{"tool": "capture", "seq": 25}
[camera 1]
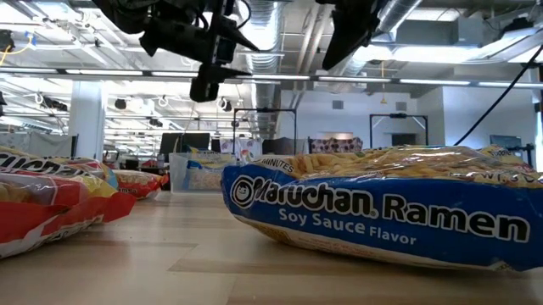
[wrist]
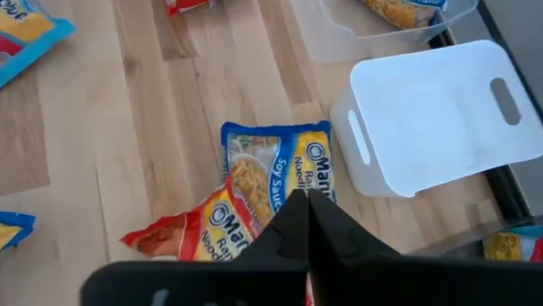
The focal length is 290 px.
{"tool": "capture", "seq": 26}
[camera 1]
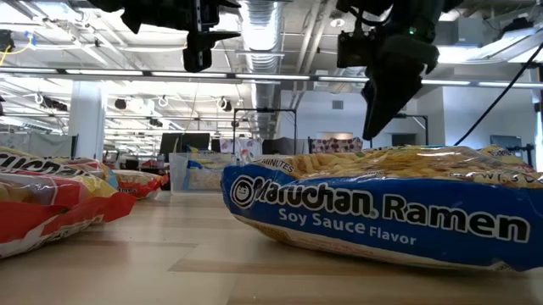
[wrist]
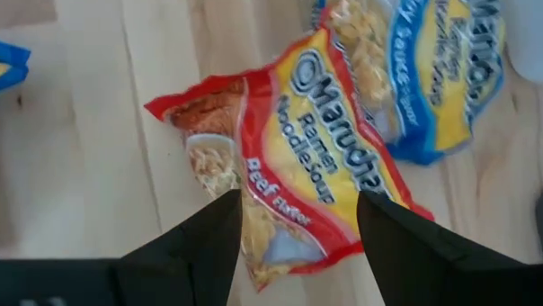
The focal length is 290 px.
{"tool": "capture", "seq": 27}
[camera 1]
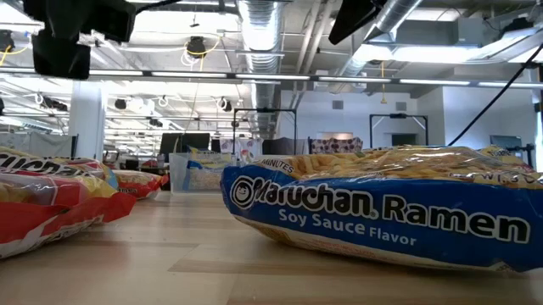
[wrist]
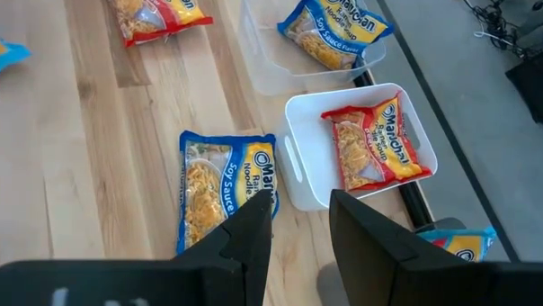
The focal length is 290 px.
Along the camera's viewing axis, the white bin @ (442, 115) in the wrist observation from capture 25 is 0.379 m out.
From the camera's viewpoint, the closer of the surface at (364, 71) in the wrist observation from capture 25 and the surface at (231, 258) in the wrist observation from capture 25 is the surface at (231, 258) in the wrist observation from capture 25.
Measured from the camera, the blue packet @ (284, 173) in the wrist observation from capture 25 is 0.294 m away.
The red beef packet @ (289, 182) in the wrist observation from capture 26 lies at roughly 0.156 m from the camera.
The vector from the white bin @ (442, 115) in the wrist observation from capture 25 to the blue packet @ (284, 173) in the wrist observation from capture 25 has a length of 0.239 m.
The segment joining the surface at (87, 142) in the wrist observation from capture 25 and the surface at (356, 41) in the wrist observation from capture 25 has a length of 0.328 m.
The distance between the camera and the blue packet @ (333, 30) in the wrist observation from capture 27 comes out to 0.429 m.
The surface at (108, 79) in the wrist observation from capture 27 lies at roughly 0.364 m from the camera.
